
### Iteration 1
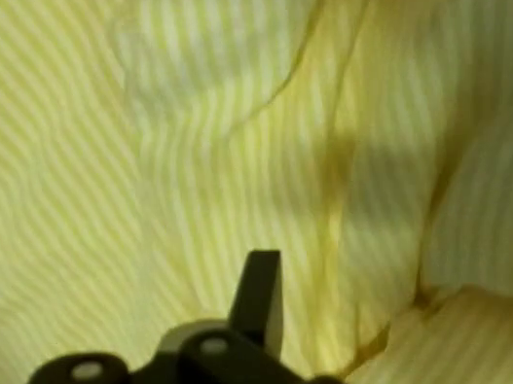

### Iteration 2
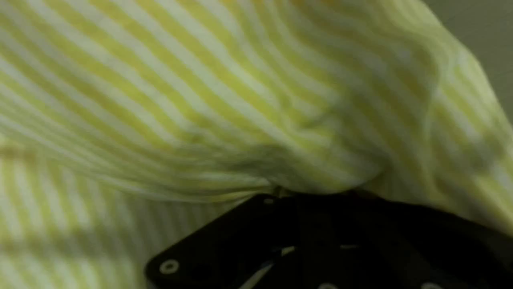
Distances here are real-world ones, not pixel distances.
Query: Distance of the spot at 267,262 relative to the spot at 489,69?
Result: around 124.3 cm
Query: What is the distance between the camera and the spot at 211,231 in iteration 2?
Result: around 10.2 cm
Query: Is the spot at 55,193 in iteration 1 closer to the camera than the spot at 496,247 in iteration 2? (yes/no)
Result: no
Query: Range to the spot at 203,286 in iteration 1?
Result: around 35.4 cm
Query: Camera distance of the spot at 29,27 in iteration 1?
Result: around 34.1 cm
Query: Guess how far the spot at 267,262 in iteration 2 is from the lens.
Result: around 12.0 cm
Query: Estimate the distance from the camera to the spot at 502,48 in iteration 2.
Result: around 96.9 cm
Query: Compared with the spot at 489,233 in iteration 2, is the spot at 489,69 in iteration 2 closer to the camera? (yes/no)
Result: no
